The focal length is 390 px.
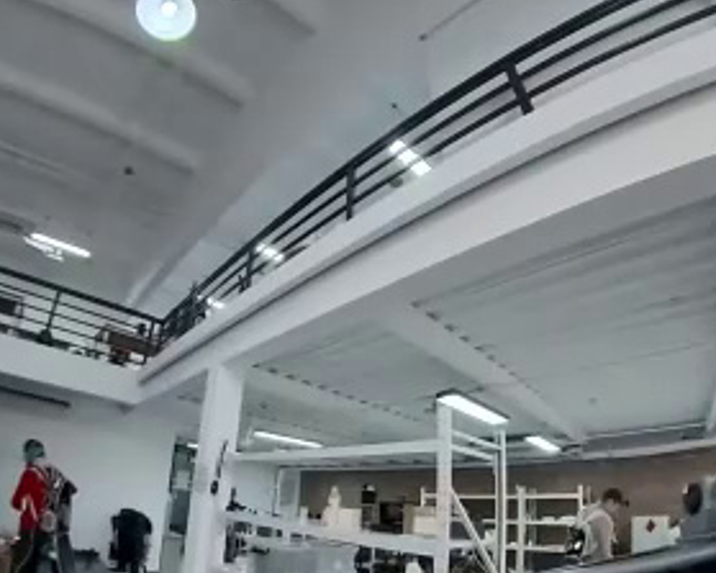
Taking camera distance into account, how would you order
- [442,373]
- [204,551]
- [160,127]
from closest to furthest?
1. [204,551]
2. [442,373]
3. [160,127]

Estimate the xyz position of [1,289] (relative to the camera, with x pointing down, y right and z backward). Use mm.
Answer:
(-279, -4976, -4202)

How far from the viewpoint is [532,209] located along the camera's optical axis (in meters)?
1.598

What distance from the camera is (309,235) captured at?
3168 mm

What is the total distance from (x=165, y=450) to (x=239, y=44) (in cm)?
598.6

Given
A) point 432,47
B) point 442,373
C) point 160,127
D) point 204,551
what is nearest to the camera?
point 204,551

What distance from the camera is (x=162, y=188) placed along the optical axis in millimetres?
6417

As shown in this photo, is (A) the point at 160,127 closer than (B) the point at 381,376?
No

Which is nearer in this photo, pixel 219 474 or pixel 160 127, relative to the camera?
pixel 219 474

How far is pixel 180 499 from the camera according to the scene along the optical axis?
528.3cm

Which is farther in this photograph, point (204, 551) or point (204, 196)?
point (204, 196)

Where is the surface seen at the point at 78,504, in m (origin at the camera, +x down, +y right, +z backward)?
(2.964, -3.985, -4.001)

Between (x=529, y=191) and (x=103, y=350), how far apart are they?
5650 mm

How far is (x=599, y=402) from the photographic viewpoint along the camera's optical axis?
432.0 cm

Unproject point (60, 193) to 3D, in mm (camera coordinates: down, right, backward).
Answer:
(-2043, -5359, -6095)

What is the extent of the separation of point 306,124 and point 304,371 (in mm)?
2726

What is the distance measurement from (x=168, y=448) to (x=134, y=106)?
210.27 inches

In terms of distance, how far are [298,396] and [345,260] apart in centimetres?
252.1

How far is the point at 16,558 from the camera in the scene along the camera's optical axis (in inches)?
63.23

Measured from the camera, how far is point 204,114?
5427 mm

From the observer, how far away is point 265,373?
3.957 meters

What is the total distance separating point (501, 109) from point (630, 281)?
1.278 metres

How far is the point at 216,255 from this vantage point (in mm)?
6466
